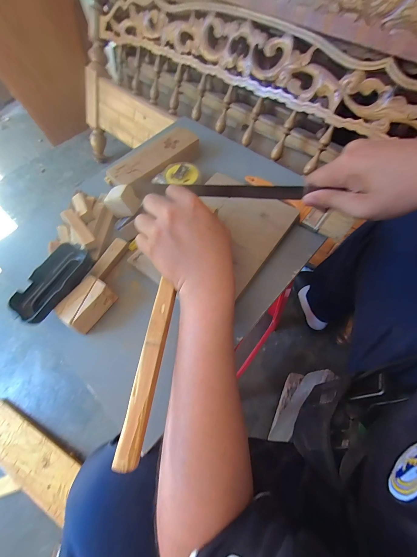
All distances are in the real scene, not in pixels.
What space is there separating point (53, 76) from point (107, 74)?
39.5 centimetres

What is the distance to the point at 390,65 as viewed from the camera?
1.596 ft

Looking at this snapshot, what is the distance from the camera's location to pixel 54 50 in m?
1.101

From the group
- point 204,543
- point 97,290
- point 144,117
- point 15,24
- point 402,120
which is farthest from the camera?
point 15,24

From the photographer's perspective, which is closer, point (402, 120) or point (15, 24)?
point (402, 120)

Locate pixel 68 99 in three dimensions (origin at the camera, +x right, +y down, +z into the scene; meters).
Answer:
(-0.744, -0.949, 1.256)

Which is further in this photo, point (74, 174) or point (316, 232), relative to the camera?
point (74, 174)

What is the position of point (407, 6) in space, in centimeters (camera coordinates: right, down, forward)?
(37.9, -51.6, 44.9)

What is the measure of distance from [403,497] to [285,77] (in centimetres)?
79.3

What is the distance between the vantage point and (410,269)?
37.0 cm

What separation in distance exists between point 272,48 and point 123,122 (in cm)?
63.9

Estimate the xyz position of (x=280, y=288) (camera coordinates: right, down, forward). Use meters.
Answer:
(0.102, 0.014, 0.334)

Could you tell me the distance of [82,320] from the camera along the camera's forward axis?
29.2 centimetres

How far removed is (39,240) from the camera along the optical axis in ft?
3.514

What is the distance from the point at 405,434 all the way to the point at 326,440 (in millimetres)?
148

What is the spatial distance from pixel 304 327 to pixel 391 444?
594 mm

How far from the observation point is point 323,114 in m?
0.579

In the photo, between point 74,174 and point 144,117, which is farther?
point 74,174

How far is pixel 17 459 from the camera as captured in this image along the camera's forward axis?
2.166 feet

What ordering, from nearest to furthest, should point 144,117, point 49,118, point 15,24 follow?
point 144,117 → point 15,24 → point 49,118

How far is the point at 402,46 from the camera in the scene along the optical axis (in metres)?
0.472

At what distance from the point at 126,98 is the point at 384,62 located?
0.847 metres

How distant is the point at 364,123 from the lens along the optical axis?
53.9 cm
